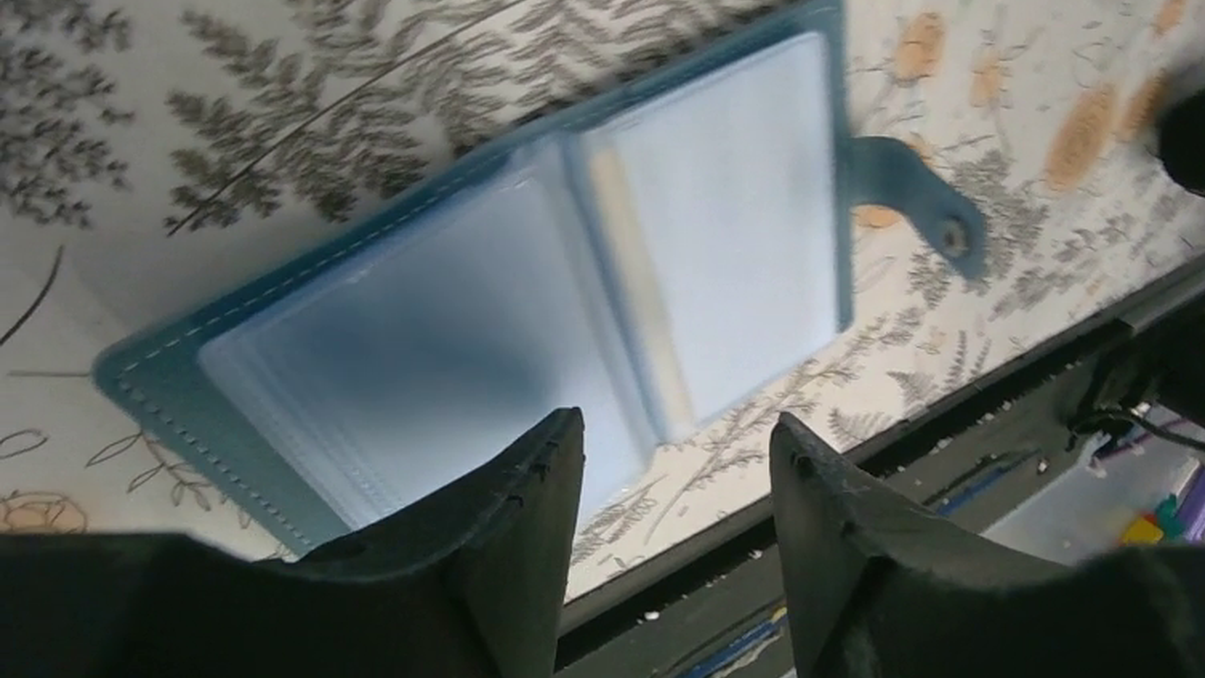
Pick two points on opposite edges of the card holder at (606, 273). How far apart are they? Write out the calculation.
Physical size ≈ 16.8 cm
Edge pixels: (231, 496), (888, 139)
Size in the image = √((888 − 231)² + (496 − 139)²) = 748 px
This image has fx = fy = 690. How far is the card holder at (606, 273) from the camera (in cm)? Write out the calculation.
Distance from the camera = focal length × physical size / size in the image = 690 × 16.8 / 748 = 15.5 cm
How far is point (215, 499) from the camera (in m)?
0.135
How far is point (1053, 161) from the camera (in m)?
0.255
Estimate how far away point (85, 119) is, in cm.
9.5
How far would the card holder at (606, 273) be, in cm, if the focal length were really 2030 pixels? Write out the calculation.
Distance from the camera = focal length × physical size / size in the image = 2030 × 16.8 / 748 = 45.6 cm
